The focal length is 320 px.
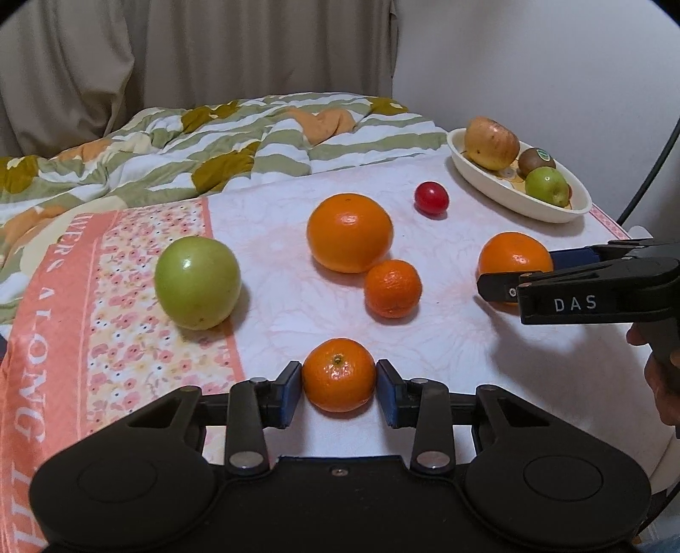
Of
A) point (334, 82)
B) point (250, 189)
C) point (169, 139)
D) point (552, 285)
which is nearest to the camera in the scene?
point (552, 285)

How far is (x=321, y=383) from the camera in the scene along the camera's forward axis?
140 millimetres

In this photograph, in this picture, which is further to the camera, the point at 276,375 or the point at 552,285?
the point at 276,375

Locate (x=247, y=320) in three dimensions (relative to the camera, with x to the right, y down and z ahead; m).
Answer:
(-0.058, 0.015, 0.193)

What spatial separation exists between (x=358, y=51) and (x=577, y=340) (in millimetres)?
1517

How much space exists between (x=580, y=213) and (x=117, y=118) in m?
1.401

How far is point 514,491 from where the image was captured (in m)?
0.046

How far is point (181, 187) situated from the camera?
59.4 cm

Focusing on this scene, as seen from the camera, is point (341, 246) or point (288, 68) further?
point (288, 68)

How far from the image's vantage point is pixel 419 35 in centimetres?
92.8

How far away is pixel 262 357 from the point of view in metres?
0.178

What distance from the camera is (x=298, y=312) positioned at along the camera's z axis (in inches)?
7.87

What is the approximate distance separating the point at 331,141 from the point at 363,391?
0.805 metres

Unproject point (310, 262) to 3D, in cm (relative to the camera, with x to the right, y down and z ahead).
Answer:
(-2.2, -2.5, 22.9)

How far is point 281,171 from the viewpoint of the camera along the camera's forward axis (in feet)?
1.900

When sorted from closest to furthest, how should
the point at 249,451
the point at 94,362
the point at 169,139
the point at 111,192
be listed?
the point at 249,451
the point at 94,362
the point at 111,192
the point at 169,139

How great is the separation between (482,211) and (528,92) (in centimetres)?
77.8

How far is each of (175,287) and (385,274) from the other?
0.390 ft

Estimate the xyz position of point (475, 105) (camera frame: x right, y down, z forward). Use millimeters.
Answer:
(470, -664, 892)

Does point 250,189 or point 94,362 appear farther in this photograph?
point 250,189

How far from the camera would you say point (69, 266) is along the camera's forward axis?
204 mm

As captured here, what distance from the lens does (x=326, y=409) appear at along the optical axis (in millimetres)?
144

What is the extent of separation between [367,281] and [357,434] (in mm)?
88
